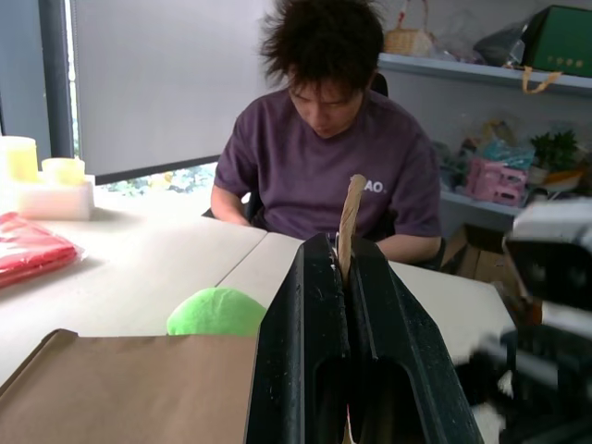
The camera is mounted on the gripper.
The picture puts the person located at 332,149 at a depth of 32.1 inches.
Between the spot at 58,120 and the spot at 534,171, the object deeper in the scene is the spot at 534,171.
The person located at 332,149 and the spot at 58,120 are 26.2 inches apart.
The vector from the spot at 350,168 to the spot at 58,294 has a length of 23.7 inches.
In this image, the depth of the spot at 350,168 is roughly 32.2 inches.
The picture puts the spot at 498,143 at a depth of 55.0 inches.
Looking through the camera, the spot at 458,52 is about 56.4 inches away.
